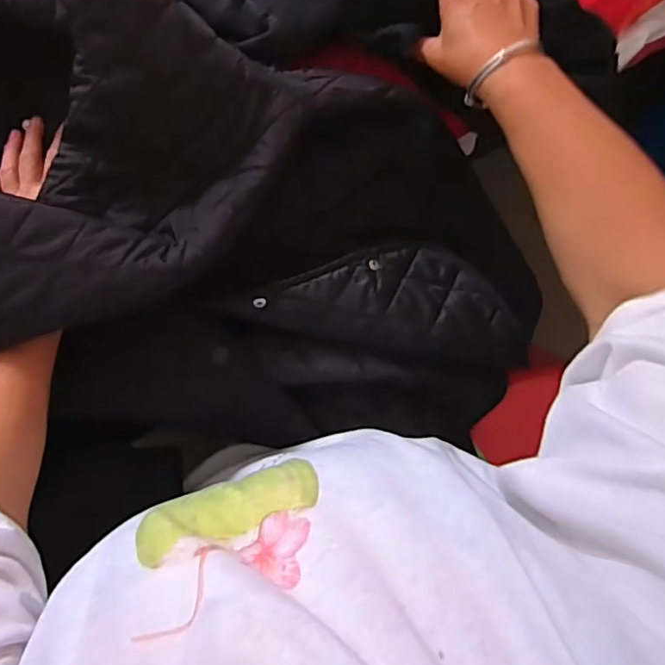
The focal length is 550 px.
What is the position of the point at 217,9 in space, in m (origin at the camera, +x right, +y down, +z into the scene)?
(-0.098, -0.274, 0.419)

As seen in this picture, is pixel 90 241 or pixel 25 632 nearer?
pixel 25 632

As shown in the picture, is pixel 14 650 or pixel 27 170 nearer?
pixel 14 650

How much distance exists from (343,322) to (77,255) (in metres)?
0.217

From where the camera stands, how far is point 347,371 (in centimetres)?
47.7

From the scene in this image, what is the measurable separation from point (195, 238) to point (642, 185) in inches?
11.75

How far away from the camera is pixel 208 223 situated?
41.1 cm

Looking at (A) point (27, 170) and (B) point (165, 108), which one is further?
(A) point (27, 170)

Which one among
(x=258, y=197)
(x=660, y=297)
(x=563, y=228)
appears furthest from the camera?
(x=258, y=197)

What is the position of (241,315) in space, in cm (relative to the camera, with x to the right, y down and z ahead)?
(-7.9, -1.8, 45.0)

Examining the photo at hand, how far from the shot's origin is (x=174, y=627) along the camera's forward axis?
0.832 feet

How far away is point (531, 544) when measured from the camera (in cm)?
26.0

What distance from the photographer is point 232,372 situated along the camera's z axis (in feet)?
1.533

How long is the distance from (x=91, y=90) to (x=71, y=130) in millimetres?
44

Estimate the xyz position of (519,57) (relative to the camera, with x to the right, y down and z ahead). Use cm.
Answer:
(13.2, -20.2, 39.4)

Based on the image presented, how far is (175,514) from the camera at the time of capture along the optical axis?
0.325 metres

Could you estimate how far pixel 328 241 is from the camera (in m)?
0.476

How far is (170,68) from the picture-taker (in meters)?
0.381

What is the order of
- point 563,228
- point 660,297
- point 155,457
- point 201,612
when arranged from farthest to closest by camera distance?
point 155,457, point 563,228, point 660,297, point 201,612

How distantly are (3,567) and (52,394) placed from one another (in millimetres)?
160

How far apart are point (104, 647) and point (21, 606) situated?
0.067m

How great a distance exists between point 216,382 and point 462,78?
31.9 centimetres

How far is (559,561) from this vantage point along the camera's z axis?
9.74 inches
